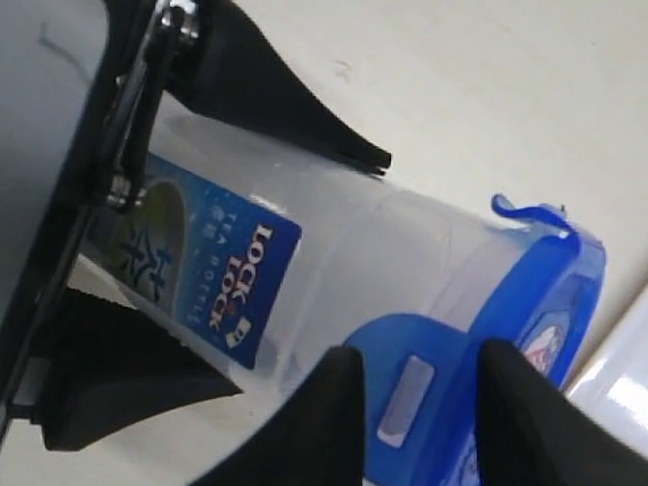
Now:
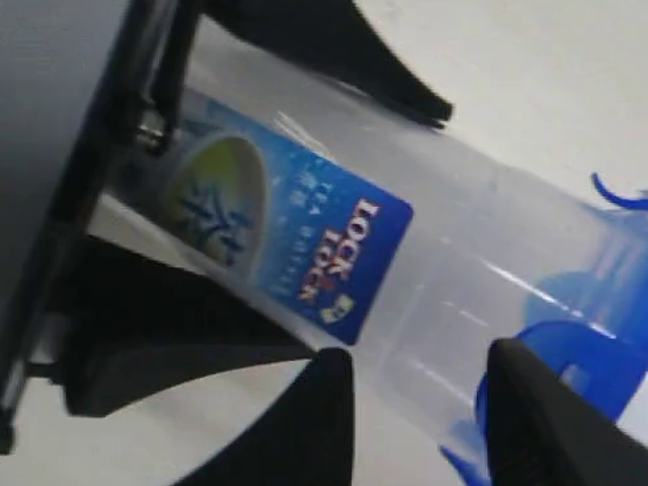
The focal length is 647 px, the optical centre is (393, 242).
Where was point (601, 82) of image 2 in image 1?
[529, 117]
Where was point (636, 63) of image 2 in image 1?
[560, 100]
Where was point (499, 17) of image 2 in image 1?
[434, 64]
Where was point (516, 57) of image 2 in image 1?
[452, 98]
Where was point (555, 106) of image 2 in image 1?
[489, 141]
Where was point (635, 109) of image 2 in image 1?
[562, 141]
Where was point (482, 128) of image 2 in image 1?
[425, 164]
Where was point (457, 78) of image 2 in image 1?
[399, 120]
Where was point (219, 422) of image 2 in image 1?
[190, 455]
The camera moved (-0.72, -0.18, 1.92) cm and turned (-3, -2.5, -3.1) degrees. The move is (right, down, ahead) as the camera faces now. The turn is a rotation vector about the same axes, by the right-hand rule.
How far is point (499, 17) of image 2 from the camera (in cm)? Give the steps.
Match in image 1: (434, 64)
Lens distortion: small
With the camera's turn undone = (434, 64) rotated by (3, 2.5, 3.1) degrees = (474, 30)
Disparity in x = 474 − 499 = -25 px
Pixels from centre = 474 − 393 = 81 px
Depth = (focal length × move right − pixels from centre × move ahead) ÷ disparity = (647 × (-0.72) − 81 × 1.92) ÷ (-25) = (-465.84 − 155.52) ÷ (-25) = -621.36 ÷ (-25) = 24.9 cm
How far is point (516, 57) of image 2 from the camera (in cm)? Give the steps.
Match in image 1: (452, 98)
Lens distortion: small
With the camera's turn undone = (452, 98) rotated by (3, 2.5, 3.1) degrees = (490, 65)
Disparity in x = 490 − 516 = -26 px
Pixels from centre = 490 − 393 = 97 px
Depth = (focal length × move right − pixels from centre × move ahead) ÷ disparity = (647 × (-0.72) − 97 × 1.92) ÷ (-26) = (-465.84 − 186.24) ÷ (-26) = -652.08 ÷ (-26) = 25.1 cm
